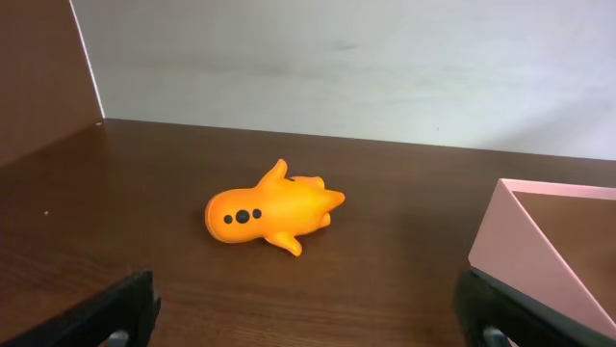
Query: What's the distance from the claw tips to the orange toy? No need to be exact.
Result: 230 mm
